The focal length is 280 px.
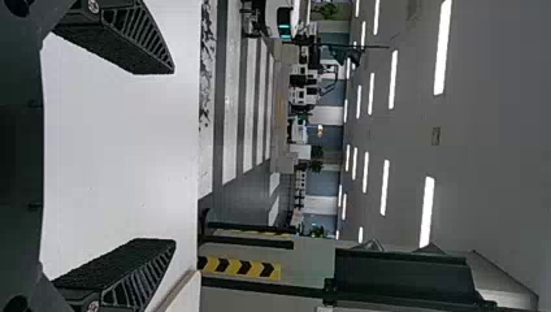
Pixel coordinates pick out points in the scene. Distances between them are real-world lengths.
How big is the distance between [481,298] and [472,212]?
1.704 meters

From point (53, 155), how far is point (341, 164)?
12.016 m

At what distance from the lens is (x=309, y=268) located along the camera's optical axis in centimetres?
240.7

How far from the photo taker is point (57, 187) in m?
0.292

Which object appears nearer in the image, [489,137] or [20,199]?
[20,199]

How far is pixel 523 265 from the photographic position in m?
2.190

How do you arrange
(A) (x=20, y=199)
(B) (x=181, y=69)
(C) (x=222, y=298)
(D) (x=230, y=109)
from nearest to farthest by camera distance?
(A) (x=20, y=199)
(B) (x=181, y=69)
(C) (x=222, y=298)
(D) (x=230, y=109)

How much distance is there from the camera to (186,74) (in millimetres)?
565

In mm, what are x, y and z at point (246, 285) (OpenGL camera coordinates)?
(-182, -709, -1525)

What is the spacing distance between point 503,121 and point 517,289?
1.393 metres

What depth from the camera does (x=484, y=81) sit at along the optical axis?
2.855 metres

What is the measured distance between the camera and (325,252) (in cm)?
268.0

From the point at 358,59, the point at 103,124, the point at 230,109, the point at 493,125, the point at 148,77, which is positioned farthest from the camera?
the point at 358,59

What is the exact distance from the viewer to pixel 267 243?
2.304m

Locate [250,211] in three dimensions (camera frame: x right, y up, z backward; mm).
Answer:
(-507, -964, -4821)

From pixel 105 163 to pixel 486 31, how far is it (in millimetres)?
3675

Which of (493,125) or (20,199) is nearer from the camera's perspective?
(20,199)

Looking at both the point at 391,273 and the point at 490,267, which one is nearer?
the point at 391,273

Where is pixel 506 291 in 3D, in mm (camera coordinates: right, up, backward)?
(1687, -1023, -2088)

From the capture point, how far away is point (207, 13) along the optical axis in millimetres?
2499

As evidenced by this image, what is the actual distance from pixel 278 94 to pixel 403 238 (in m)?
4.335

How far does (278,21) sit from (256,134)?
1938mm

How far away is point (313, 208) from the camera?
486.52 inches
